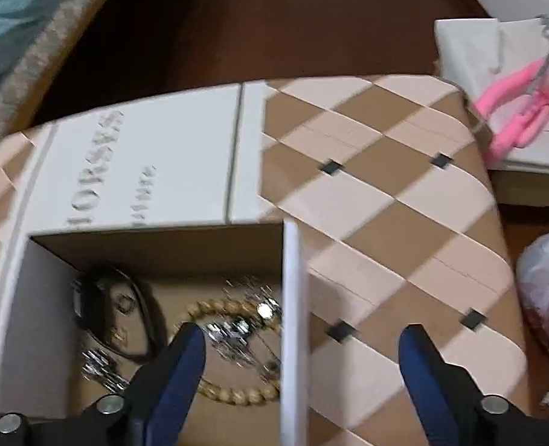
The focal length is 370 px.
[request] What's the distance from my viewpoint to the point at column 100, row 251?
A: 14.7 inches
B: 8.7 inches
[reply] B
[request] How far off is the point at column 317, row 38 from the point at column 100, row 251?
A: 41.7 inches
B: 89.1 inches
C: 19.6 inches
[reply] A
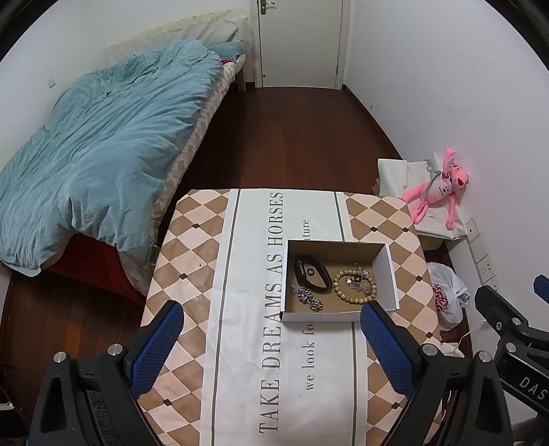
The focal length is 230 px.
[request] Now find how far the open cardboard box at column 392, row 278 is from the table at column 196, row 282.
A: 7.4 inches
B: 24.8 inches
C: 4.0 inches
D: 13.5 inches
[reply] D
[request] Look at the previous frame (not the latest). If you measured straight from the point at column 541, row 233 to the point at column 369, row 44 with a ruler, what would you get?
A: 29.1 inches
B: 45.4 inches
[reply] A
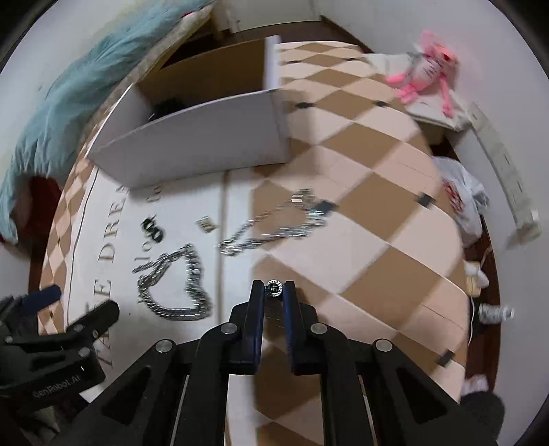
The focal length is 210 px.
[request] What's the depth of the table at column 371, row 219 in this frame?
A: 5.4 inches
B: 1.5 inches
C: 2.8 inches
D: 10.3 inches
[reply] A
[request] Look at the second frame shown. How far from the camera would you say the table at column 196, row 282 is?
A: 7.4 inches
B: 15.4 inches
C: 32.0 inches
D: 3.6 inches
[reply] B
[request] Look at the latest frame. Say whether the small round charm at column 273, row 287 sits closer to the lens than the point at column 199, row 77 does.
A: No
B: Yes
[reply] B
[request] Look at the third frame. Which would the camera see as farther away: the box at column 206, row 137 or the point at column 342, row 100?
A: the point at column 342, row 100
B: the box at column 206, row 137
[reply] A
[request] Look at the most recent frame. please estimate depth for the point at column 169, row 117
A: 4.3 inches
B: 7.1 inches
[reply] A
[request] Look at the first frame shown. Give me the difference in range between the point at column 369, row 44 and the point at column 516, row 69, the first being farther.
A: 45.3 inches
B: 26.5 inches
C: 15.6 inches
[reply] C
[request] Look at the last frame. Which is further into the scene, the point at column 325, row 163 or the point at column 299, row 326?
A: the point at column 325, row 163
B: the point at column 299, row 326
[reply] A
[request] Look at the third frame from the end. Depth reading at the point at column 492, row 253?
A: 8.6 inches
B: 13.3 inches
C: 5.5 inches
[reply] A
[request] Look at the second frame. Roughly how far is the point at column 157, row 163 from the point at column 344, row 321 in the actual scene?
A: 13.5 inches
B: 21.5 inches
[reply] B
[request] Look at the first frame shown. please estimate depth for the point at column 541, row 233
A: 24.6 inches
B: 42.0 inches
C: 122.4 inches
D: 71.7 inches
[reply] A
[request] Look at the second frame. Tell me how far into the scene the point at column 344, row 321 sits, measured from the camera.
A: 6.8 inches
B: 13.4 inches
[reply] B
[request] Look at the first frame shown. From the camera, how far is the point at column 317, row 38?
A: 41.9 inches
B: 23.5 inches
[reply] A
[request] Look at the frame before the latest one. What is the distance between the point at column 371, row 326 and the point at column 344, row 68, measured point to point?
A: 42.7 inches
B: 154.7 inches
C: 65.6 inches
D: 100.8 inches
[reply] D
